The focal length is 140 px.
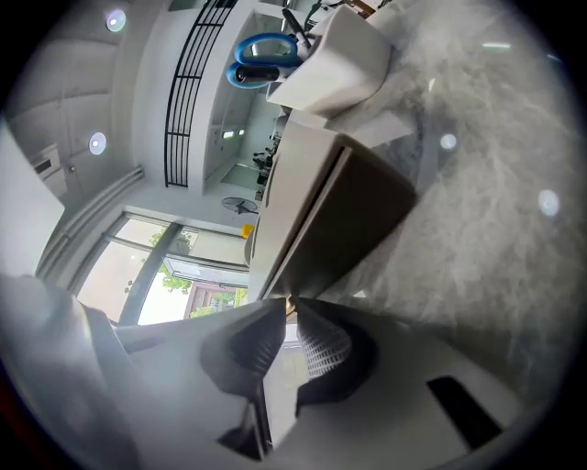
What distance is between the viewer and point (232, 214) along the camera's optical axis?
3.52 meters

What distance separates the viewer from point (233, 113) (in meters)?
3.82

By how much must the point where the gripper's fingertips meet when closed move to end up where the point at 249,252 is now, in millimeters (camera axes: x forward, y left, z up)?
(540, 213, -51)

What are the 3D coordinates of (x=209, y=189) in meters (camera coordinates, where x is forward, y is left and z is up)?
(3.959, 2.740, 1.346)

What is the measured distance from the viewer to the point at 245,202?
2972 mm

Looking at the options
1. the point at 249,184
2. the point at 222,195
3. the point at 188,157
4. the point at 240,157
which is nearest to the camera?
the point at 188,157

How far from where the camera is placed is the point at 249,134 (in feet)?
18.73

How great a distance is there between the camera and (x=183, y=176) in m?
3.29

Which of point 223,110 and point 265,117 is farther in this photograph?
point 265,117

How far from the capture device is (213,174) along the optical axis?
468.6 cm

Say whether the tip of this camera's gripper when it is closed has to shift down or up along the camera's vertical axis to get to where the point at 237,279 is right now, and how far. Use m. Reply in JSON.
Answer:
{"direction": "down", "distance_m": 1.020}

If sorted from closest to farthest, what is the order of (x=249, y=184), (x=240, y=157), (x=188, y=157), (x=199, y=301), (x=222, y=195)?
(x=199, y=301) → (x=188, y=157) → (x=222, y=195) → (x=249, y=184) → (x=240, y=157)

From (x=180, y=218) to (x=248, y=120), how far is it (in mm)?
5457

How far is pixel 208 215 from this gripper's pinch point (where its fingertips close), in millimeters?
3788

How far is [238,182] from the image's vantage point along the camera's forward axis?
5.02 metres

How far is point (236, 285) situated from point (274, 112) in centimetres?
712.8

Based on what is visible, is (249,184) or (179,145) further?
(249,184)

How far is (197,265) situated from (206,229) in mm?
1045

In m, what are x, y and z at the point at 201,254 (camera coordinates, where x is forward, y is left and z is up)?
(2.620, 1.997, -0.501)

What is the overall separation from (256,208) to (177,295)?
2489 millimetres

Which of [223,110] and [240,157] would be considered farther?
[240,157]

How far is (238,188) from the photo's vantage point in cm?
467.8

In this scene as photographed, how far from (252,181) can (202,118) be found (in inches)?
125.91

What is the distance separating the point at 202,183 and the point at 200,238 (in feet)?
5.44

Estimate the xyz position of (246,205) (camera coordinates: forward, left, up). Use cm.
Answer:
(291.6, 106.1, 57.4)

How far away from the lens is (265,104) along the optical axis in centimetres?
489.9
